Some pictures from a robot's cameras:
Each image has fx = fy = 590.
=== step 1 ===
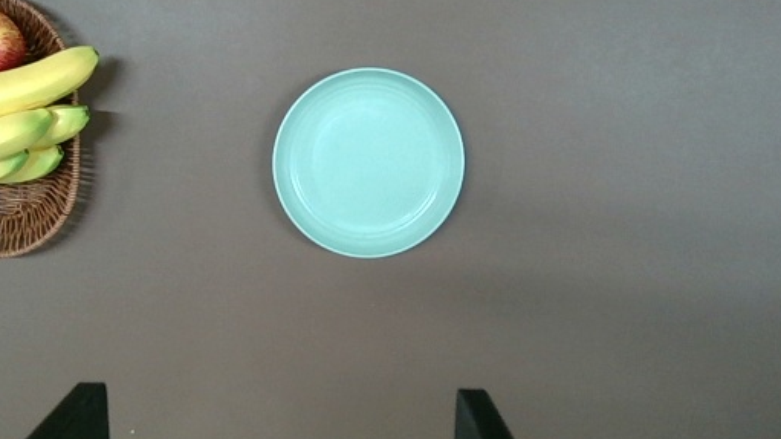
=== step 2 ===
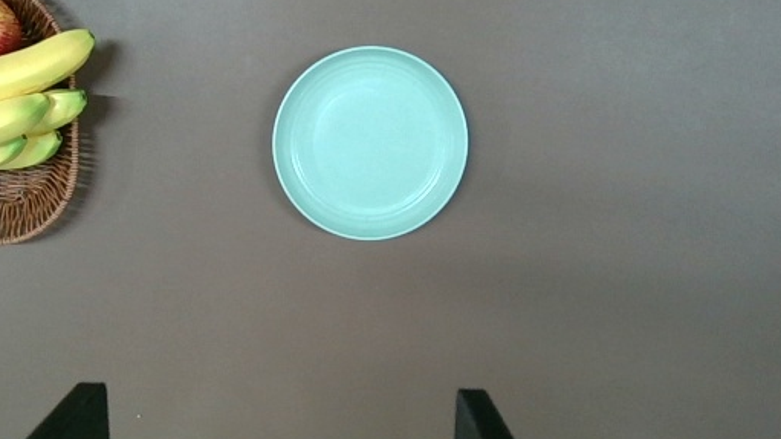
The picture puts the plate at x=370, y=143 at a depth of 24.6 in.
